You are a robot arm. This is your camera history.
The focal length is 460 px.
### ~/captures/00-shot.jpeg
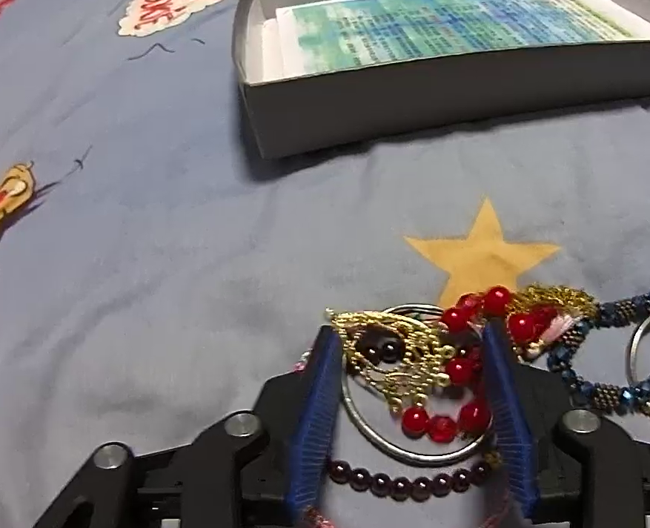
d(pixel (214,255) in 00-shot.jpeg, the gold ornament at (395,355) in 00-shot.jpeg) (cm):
7.2
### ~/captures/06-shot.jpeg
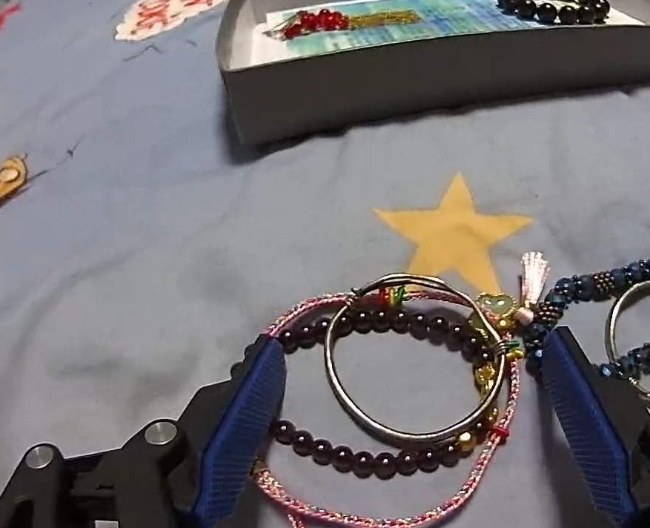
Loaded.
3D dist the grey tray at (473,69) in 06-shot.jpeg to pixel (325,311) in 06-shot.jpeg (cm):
12.3
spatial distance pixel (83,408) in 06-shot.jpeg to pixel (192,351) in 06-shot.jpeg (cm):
4.0
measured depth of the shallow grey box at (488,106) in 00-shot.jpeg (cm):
18.1
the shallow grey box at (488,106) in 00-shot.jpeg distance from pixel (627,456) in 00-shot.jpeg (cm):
16.0
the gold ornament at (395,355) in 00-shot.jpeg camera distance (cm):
13.2
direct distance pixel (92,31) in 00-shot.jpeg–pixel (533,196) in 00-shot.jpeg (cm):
39.7
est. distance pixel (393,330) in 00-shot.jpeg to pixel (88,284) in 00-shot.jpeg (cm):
10.8
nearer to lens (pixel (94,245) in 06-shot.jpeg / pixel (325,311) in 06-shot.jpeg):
pixel (325,311) in 06-shot.jpeg
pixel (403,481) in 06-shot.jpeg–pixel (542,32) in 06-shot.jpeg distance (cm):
18.3
